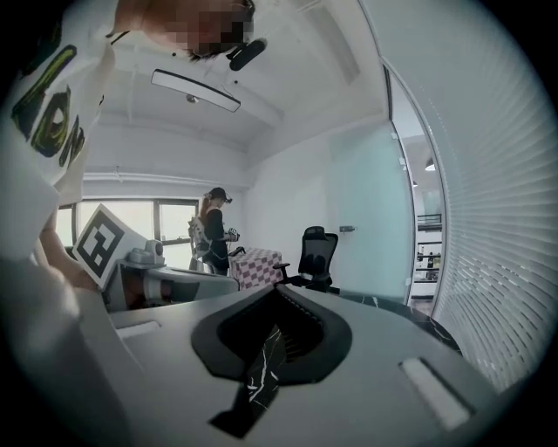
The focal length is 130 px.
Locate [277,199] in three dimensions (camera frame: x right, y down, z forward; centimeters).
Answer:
(0.5, -42.3, 241.8)

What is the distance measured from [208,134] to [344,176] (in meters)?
2.912

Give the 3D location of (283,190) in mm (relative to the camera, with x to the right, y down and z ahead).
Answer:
(113, -562, 2310)

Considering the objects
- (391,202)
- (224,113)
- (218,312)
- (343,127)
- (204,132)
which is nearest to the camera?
(218,312)

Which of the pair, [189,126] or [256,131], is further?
[256,131]

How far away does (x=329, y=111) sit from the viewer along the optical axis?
64.20 inches

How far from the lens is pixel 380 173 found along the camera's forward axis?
50.15 inches

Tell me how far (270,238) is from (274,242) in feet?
0.362

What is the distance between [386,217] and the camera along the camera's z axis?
4.162ft

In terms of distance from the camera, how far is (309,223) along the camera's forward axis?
197.5 cm

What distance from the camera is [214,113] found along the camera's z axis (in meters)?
1.984

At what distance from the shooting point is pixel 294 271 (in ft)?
7.176

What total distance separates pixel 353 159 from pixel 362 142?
0.252 metres

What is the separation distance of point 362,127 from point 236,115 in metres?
2.257

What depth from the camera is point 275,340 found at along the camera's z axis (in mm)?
413

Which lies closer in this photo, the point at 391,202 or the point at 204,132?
the point at 391,202

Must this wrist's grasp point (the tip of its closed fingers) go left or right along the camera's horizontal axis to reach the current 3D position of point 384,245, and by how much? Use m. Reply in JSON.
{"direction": "right", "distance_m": 1.257}

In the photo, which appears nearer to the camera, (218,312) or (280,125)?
(218,312)

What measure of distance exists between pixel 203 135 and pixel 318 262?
3.278 m

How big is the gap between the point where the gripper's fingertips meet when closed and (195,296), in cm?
7.9

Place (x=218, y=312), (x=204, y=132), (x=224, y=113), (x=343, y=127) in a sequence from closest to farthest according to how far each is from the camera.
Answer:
(x=218, y=312) < (x=343, y=127) < (x=224, y=113) < (x=204, y=132)

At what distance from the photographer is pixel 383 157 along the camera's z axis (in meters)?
1.229

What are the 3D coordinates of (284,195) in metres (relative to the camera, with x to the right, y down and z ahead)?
(0.128, -0.464, 2.295)

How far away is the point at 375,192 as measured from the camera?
133.4cm

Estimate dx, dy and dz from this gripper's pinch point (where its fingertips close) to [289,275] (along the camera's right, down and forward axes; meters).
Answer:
(0.229, 0.889, 2.144)

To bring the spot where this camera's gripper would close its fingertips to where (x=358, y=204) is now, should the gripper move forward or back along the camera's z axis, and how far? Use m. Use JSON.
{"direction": "forward", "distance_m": 1.370}

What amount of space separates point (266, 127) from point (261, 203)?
1.749 meters
